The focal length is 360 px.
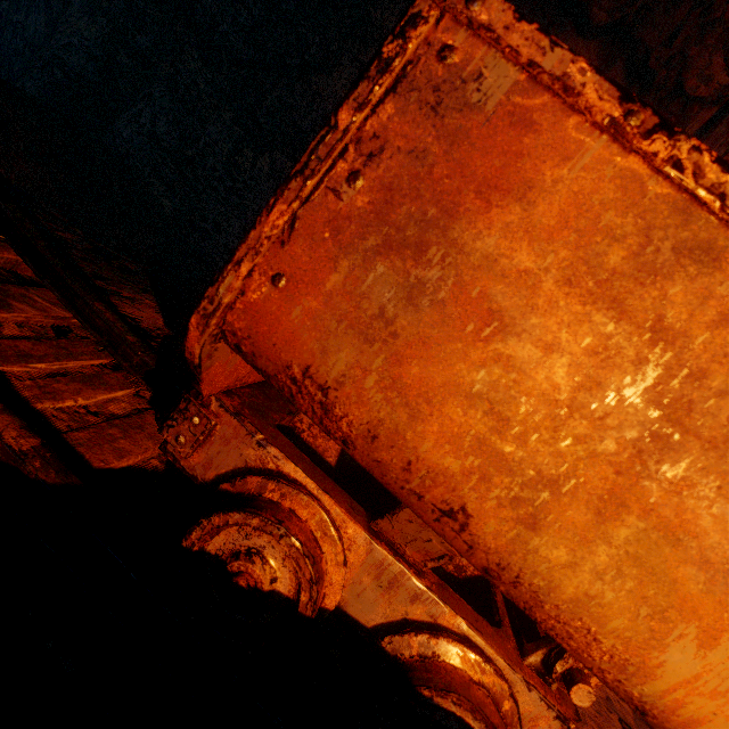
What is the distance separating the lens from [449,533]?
680 mm

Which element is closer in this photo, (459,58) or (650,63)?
(459,58)

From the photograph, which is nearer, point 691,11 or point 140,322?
point 140,322

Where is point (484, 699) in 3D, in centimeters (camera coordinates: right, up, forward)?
(27, -74, 81)

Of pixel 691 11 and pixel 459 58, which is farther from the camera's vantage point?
pixel 691 11

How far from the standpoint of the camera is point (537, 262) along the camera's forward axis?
0.58 m

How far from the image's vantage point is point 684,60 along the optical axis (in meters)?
2.53

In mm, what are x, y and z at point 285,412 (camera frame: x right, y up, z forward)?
(-254, -155, 1168)

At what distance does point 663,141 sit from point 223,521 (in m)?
1.07

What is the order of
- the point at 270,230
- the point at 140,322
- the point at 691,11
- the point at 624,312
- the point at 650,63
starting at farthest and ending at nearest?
the point at 650,63 → the point at 691,11 → the point at 140,322 → the point at 270,230 → the point at 624,312

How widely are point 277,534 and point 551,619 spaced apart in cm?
56

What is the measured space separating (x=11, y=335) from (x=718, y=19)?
4330mm

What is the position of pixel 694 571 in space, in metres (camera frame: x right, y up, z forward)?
(0.52, -0.33, 0.58)

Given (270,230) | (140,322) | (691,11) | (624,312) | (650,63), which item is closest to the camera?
(624,312)

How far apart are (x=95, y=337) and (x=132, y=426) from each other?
553 mm

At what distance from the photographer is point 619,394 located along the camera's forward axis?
58 centimetres

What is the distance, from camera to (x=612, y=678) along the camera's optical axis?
25.5 inches

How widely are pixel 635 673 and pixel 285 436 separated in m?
0.87

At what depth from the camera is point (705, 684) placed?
0.59m

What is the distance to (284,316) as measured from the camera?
0.66m

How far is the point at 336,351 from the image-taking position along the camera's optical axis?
65cm

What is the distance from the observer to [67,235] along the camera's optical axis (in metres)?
2.33

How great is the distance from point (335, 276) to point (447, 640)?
0.88 m
